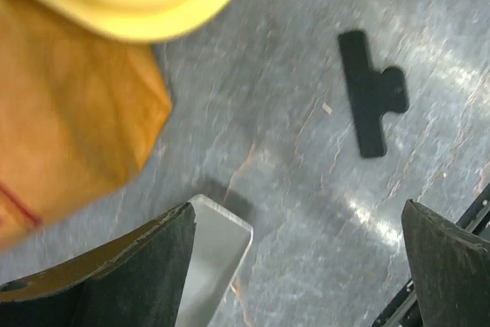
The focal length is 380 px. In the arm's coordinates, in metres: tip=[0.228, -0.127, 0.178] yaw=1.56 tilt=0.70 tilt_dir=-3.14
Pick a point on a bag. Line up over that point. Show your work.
Bag: at (45, 100)
Where the gripper would land: (302, 148)
Offset right in the picture ≈ -0.118 m
Offset up in the picture ≈ 0.042 m
Picture right, in the arm's axes = (cos(yaw), sin(yaw)) = (cos(1.56), sin(1.56)) = (0.011, 1.000)
Picture up, in the arm's axes = (-sin(yaw), cos(yaw)) = (-1.000, 0.011)
Move = offset right × picture right + offset up × picture up = -0.118 × (0.011, 1.000) + 0.042 × (-1.000, 0.011) = (-0.043, -0.118) m
Target = tip + move = (0.228, -0.127) + (-0.043, -0.118) = (0.185, -0.245) m
Distance to move = √((-0.043)² + (-0.118)²) = 0.126 m
Lined up already (within 0.02 m)? 0.126 ≥ 0.02, so no
